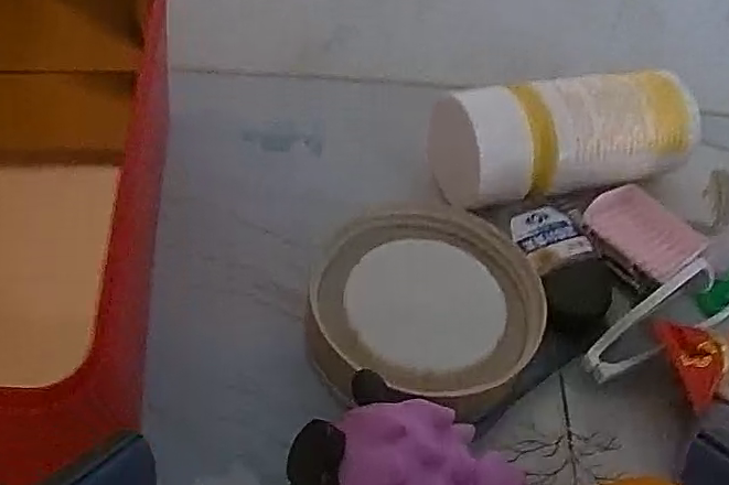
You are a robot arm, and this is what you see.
Input: Cutting the photo along a vertical line between the tape roll and the red sweet wrapper, which half, left or right, would the red sweet wrapper end up in?
Output: right
Input: After a 90-degree counterclockwise rotation of the image, is the white-and-yellow bottle at (568, 146) positioned below or above the tape roll?
Output: above
Input: Would a gripper moving from the red sweet wrapper to the white-and-yellow bottle at (568, 146) need to go rightward in the frame?
Output: no
